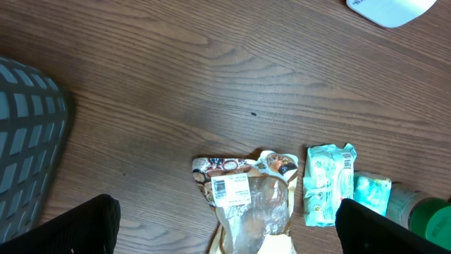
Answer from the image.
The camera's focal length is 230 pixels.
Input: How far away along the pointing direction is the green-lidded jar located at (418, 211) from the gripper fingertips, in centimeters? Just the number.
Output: 15
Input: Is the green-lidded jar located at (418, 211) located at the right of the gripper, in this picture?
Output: yes
